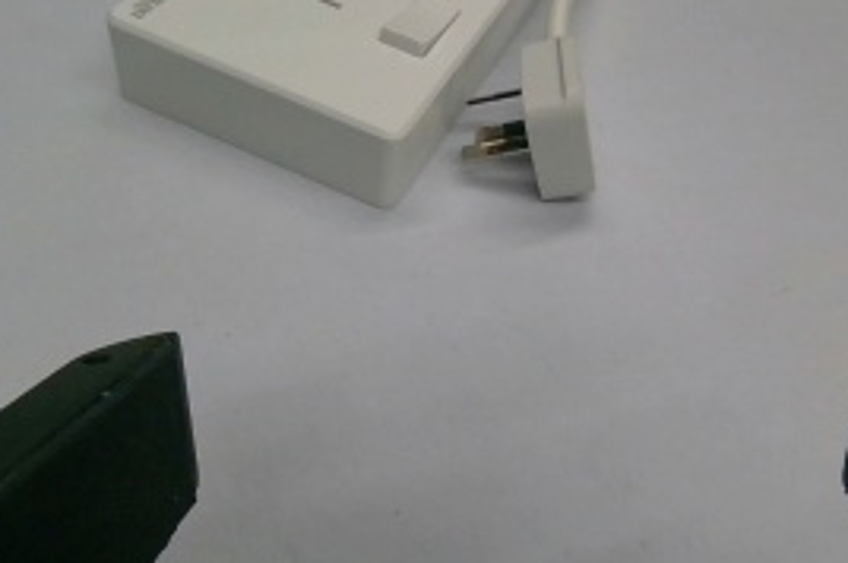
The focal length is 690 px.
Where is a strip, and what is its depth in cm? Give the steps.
Pixel: (311, 68)
Edge pixels: (121, 90), (476, 90)
Apparent size = 476 - 121 = 355 px
Actual size: about 10.1 cm
Distance from the camera = focal length * actual size / apparent size = 690 * 10.1 / 355 = 19.6 cm
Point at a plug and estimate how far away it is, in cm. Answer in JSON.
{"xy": [558, 121], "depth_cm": 17.8}
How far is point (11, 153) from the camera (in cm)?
17.5
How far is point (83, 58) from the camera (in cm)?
20.0
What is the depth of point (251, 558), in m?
0.13
